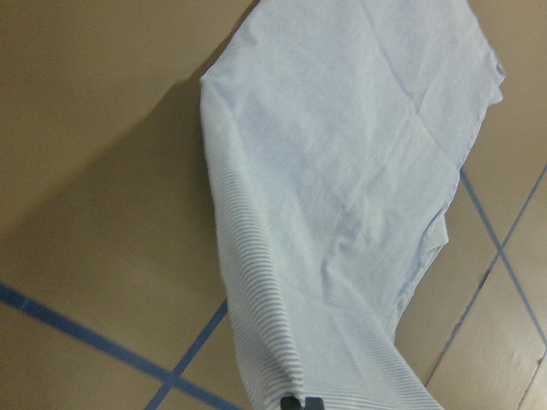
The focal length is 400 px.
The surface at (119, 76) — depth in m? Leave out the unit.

0.276

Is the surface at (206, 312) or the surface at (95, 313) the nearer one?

surface at (95, 313)

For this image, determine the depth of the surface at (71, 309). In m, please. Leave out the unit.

0.286

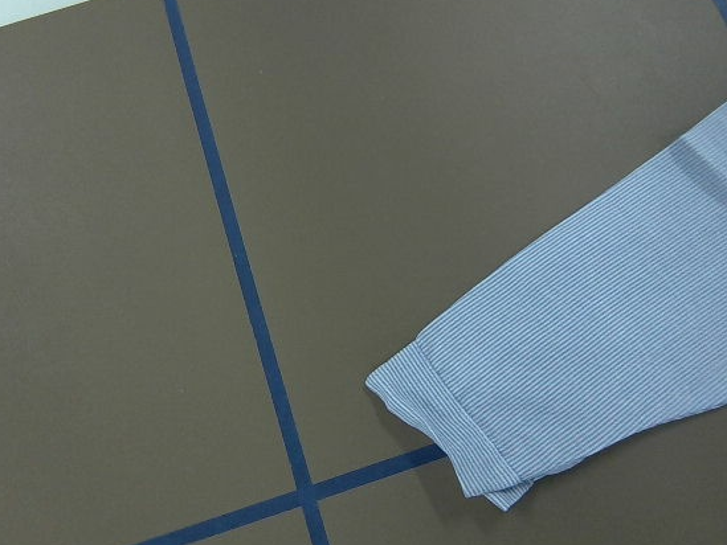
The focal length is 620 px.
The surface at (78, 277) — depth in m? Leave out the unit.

0.427

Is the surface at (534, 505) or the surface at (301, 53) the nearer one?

surface at (534, 505)

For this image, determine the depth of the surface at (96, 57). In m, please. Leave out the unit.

0.465

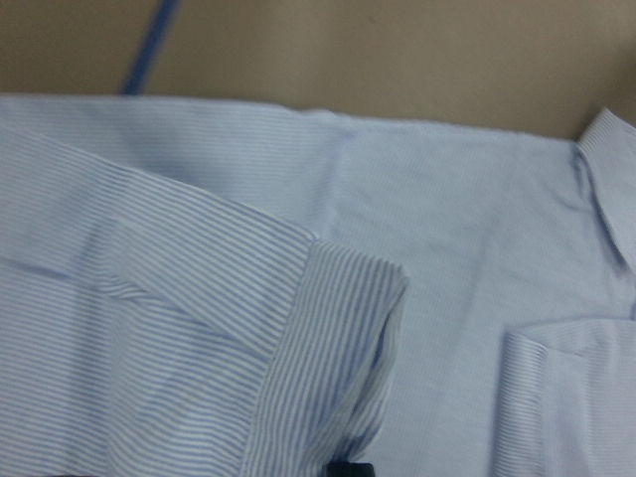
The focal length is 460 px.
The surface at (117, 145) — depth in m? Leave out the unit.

0.252

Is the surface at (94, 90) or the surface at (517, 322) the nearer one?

surface at (94, 90)

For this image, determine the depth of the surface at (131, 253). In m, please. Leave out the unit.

0.219

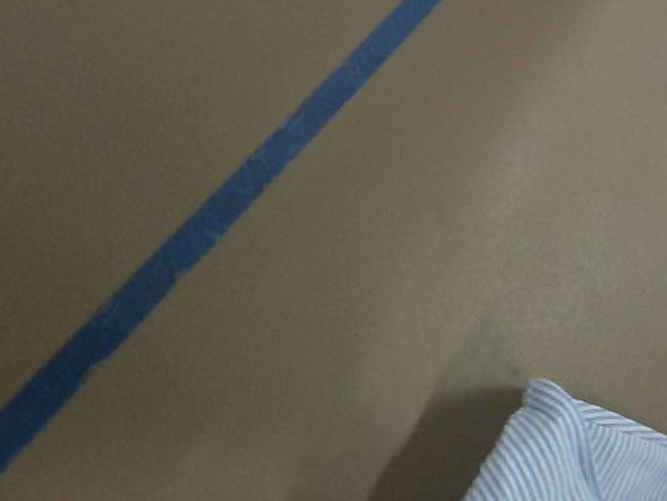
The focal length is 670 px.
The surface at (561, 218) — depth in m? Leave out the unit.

0.244

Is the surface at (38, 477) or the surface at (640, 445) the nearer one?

surface at (38, 477)

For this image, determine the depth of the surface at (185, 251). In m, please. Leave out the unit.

0.189

